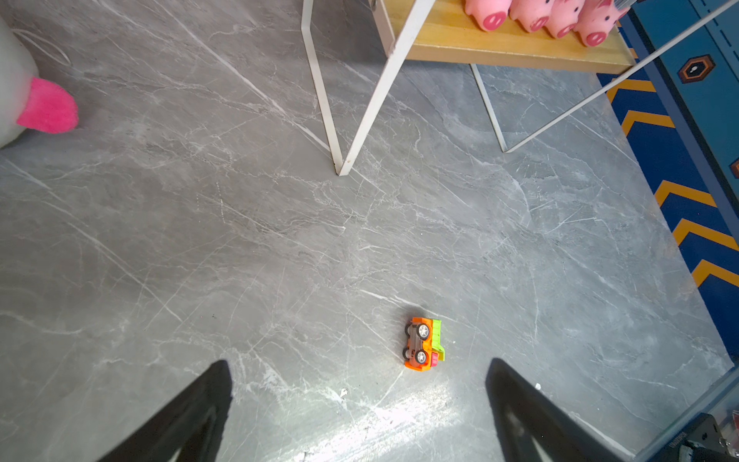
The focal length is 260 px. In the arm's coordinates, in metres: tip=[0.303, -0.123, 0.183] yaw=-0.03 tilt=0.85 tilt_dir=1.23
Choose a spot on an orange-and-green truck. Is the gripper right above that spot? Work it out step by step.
Orange-and-green truck: pixel (424, 352)
Going straight down, the gripper lands at: (303, 341)
Offset right in the picture: about 0.114 m
Offset up in the picture: about -0.011 m
Picture right, in the arm's axes = (cos(yaw), sin(yaw)) = (cos(-0.03), sin(-0.03)) = (1.000, -0.030)
Picture up, in the arm's axes = (-sin(yaw), cos(yaw)) = (0.030, 1.000)
Move = offset right * picture right + offset up * picture up = 0.114 * (1.000, -0.030) + (-0.011) * (0.030, 1.000) = (0.114, -0.014) m
New position = tip + move = (0.303, -0.123) + (0.114, -0.014) = (0.417, -0.137) m
Length of the move = sqrt(0.114^2 + (-0.014)^2) = 0.115 m
Lined up (within 0.02 m)? 0.115 >= 0.02, so no
